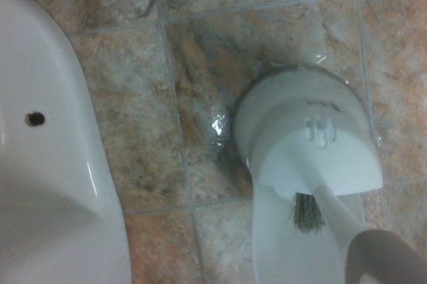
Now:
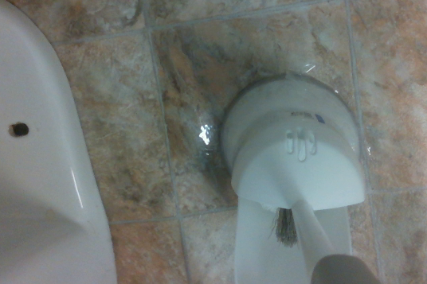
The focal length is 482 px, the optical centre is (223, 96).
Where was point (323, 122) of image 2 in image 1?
[338, 110]
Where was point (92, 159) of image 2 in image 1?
[106, 149]
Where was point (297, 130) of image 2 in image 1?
[315, 117]
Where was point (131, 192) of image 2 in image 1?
[144, 181]
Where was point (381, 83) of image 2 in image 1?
[391, 73]
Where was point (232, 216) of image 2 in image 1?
[243, 206]
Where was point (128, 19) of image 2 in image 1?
[142, 11]
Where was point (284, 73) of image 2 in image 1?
[295, 64]
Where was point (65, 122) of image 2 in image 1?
[80, 113]
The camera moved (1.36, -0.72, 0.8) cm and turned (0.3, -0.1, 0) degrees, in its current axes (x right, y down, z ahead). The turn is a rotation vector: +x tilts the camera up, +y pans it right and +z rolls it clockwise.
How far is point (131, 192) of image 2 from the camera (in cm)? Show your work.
Match in image 1: (144, 181)
Lens distortion: small
With the camera's turn undone = (144, 181) rotated by (-0.3, 0.1, 0) degrees = (145, 184)
Shift in x = 145 - 131 = 14 px
Pixels from centre = 145 - 223 = -78 px
Depth = (focal length · move right - pixels from centre · move ahead) / shift = (482 · 1.36 - (-78) · 0.8) / 14 = (655.52 - (-62.4)) / 14 = 717.92 / 14 = 51.3 cm
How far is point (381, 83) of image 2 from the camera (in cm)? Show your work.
Match in image 1: (391, 73)
Lens distortion: small
With the camera's turn undone = (391, 73) rotated by (-0.3, 0.1, 0) degrees = (392, 76)
Shift in x = 392 - 381 = 11 px
Pixels from centre = 392 - 223 = 169 px
Depth = (focal length · move right - pixels from centre · move ahead) / shift = (482 · 1.36 - 169 · 0.8) / 11 = (655.52 - 135.2) / 11 = 520.32 / 11 = 47.3 cm
